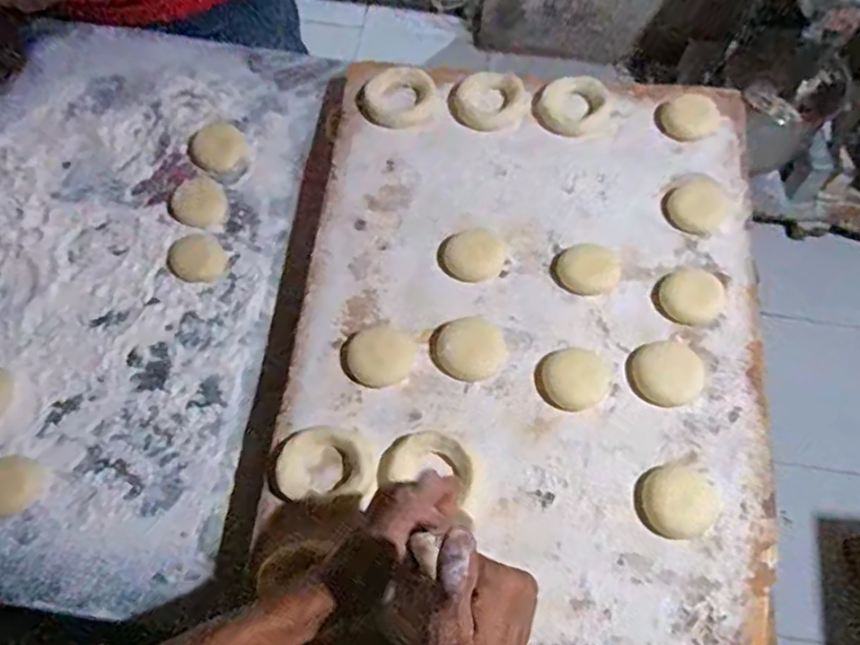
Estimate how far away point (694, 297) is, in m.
0.571
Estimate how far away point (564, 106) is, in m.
0.647
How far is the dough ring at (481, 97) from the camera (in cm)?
64.9
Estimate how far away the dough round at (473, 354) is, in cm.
55.1
